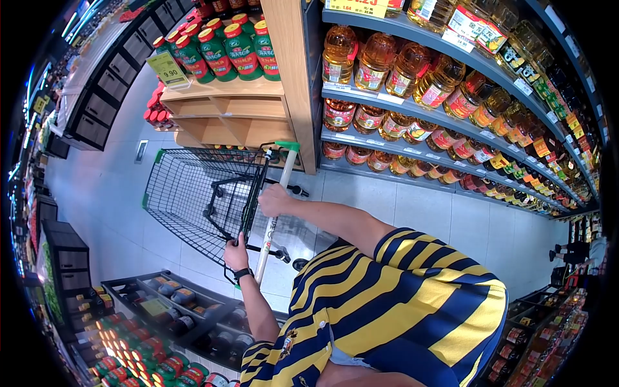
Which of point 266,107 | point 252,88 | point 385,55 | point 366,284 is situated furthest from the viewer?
point 266,107

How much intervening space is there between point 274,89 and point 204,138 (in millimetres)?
819

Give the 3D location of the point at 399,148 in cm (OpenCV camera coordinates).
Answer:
(49.9, -24.3, 103.0)

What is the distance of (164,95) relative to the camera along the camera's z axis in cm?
62.2

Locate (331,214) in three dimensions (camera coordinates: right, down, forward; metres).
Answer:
(0.043, 0.050, 0.426)

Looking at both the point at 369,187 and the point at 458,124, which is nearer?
the point at 458,124

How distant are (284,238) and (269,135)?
74.9 centimetres

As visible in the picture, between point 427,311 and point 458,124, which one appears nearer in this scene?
point 427,311

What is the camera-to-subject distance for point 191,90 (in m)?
0.633

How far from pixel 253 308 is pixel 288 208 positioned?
0.299m

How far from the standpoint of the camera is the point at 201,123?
1100mm

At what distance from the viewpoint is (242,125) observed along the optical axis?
1.119 m

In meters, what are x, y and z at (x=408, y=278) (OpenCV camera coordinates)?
(0.124, 0.112, 0.215)

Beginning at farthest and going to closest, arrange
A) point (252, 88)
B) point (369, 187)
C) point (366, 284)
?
point (369, 187) → point (252, 88) → point (366, 284)

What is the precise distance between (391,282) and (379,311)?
51 millimetres

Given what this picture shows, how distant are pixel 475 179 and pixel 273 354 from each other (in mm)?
1655

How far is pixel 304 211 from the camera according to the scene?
49.0 cm

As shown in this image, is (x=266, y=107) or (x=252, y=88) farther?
(x=266, y=107)

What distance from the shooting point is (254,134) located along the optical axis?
1.145 m

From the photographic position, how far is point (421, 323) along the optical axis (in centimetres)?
15.4

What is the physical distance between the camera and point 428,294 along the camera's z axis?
17.6cm

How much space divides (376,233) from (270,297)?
1.354m

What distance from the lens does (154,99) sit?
2.844 feet
